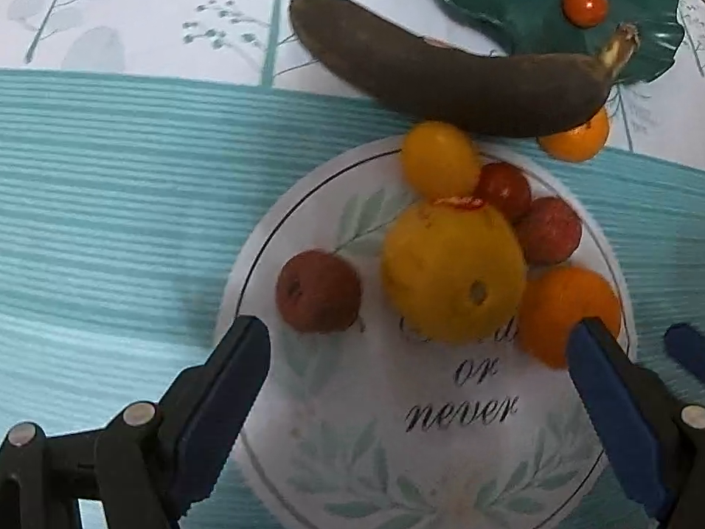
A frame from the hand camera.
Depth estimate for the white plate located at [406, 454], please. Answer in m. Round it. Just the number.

0.17

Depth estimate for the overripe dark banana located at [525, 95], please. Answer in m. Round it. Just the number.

0.17

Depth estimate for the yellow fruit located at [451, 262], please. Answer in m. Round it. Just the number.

0.14

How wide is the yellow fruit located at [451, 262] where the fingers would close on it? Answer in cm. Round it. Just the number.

5

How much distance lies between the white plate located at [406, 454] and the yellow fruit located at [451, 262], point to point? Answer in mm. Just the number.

90

